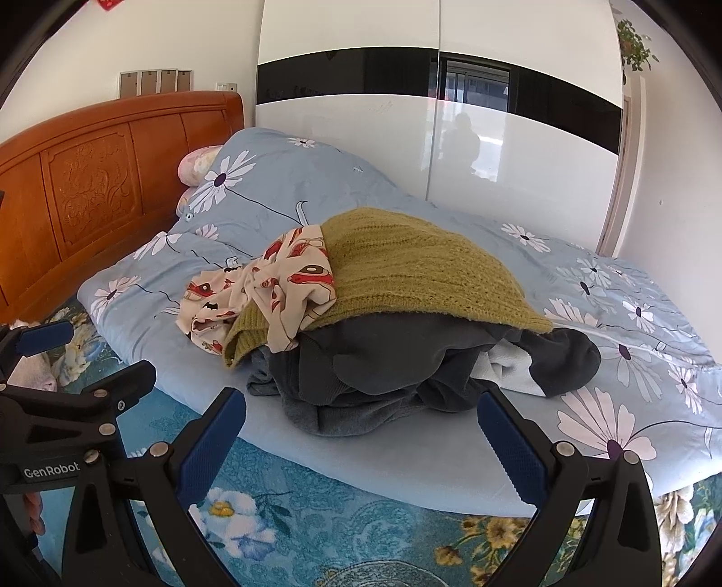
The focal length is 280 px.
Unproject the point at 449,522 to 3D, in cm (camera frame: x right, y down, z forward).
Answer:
(9.8, 23.3, 22.6)

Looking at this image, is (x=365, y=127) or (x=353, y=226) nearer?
(x=353, y=226)

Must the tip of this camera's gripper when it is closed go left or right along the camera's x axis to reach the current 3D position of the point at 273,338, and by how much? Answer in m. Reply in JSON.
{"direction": "left", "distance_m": 0.077}

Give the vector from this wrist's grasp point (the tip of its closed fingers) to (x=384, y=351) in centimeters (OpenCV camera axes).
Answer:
(1.8, -0.3, 9.3)

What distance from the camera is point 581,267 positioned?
28.88 inches

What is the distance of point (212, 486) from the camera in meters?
0.248

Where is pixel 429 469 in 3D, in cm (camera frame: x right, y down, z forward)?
(7.2, 16.4, 24.5)

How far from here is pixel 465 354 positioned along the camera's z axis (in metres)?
0.262

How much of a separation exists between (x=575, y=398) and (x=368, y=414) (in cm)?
30.3

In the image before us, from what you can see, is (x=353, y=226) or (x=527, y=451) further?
(x=353, y=226)

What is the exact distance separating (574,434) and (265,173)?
3.054ft

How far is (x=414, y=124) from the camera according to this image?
3.731 feet

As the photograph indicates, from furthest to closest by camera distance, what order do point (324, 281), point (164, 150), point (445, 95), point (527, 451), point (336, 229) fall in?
point (445, 95) > point (164, 150) > point (336, 229) > point (324, 281) > point (527, 451)

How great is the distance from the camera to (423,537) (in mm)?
215

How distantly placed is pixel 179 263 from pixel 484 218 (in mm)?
1089

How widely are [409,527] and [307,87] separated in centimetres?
178.5

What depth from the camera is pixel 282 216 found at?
0.719 metres

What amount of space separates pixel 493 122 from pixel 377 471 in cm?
144.9

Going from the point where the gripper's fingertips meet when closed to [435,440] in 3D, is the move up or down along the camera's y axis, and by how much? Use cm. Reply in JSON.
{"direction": "down", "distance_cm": 10.6}

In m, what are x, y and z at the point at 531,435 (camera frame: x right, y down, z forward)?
(0.058, 0.043, 0.074)

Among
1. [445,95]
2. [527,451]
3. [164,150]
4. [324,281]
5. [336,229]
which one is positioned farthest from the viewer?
[445,95]

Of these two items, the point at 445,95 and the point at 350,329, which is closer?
the point at 350,329

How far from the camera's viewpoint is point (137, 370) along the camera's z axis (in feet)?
0.351

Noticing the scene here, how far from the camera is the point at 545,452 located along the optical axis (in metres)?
0.065

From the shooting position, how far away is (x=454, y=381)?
0.269 meters

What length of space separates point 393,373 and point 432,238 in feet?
0.558

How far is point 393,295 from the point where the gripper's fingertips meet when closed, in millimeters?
117
